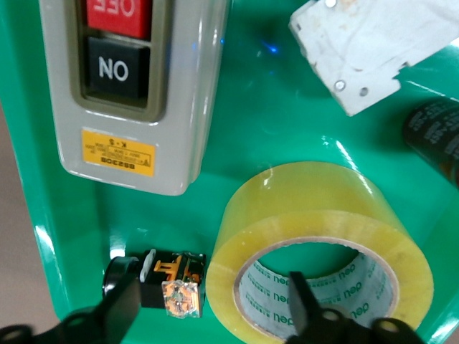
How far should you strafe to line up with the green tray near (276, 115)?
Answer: right: 1.4 in
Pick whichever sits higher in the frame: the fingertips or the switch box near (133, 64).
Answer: the switch box near (133, 64)
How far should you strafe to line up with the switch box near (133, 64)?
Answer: left: 0.9 in
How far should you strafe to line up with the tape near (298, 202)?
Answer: right: 1.6 in
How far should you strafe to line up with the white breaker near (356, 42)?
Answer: right: 2.2 in
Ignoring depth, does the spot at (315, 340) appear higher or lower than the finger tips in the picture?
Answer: lower
